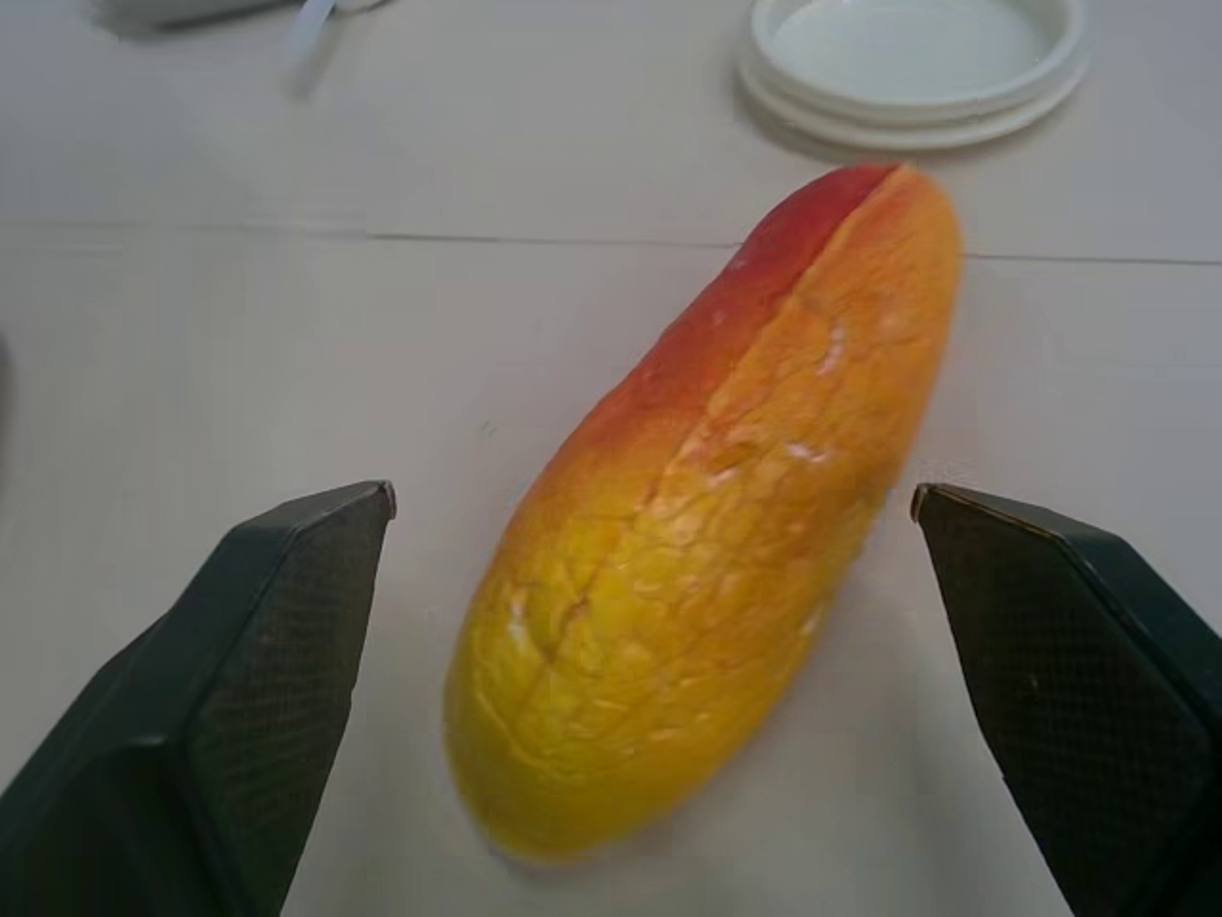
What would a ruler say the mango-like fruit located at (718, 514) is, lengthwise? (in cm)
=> 11.6
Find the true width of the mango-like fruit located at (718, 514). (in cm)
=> 4.0
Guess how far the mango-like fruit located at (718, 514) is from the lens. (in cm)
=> 9.0
